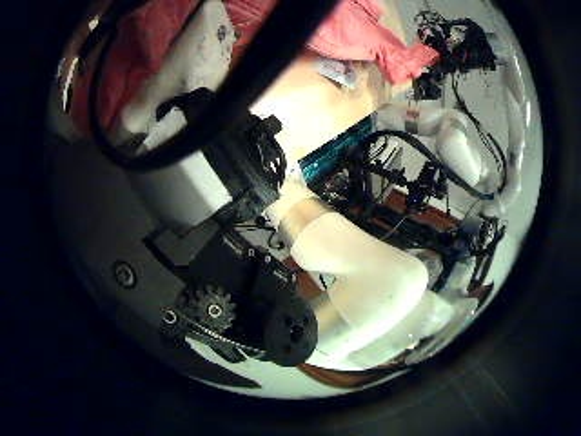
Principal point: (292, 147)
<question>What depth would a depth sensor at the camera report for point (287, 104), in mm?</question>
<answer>Roughly 230 mm.</answer>
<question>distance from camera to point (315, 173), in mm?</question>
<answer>Roughly 370 mm.</answer>
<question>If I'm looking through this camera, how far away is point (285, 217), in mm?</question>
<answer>Roughly 186 mm.</answer>
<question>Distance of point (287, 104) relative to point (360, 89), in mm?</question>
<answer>Roughly 218 mm.</answer>
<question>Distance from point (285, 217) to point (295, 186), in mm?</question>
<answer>Roughly 62 mm.</answer>
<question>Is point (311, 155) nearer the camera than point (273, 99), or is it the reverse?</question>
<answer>Point (273, 99).</answer>
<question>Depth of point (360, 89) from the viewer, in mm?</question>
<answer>Roughly 318 mm.</answer>
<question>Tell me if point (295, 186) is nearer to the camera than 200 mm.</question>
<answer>No.</answer>
